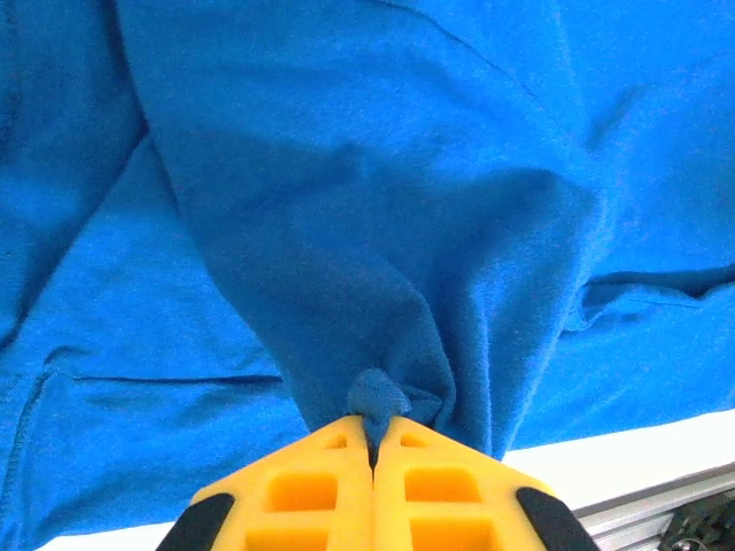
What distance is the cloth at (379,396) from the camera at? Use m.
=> 0.088
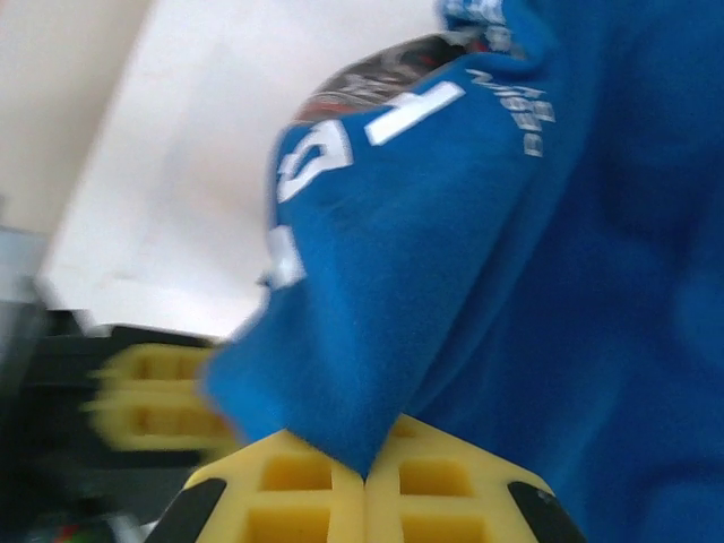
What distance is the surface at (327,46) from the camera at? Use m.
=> 0.353
